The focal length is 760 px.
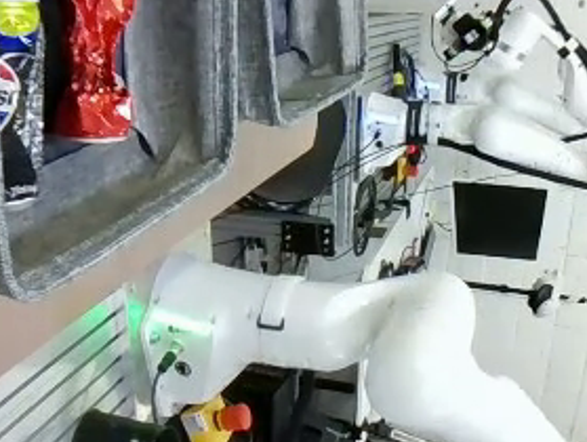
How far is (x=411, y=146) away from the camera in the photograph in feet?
7.302

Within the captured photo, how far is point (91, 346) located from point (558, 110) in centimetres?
154.0

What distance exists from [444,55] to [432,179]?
3.274 feet

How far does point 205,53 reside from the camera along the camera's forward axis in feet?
1.857

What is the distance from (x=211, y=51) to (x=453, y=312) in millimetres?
447

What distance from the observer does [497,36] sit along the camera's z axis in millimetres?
1805

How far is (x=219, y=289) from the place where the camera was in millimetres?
931

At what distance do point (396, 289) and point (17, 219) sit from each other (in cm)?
55.4

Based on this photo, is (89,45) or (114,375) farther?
(114,375)

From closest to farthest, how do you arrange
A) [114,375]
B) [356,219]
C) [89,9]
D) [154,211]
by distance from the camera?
[89,9]
[154,211]
[114,375]
[356,219]

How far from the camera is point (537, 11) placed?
186.5cm

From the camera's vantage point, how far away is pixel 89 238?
43.6 centimetres

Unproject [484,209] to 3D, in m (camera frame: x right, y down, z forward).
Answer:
(0.682, -0.045, 2.668)

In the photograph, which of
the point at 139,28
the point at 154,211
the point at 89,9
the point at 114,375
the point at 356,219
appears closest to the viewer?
the point at 89,9

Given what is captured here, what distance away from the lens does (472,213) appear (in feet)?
8.839

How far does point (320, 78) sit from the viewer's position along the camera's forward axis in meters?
0.886

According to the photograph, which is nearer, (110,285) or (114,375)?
(110,285)

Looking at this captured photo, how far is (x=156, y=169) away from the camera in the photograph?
1.900 feet

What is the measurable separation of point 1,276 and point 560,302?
143.24 inches

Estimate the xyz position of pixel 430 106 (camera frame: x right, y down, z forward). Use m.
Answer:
(0.375, -0.319, 2.071)

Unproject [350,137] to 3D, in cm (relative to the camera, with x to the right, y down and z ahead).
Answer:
(14.2, -21.0, 191.2)

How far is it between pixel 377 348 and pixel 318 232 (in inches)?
48.89
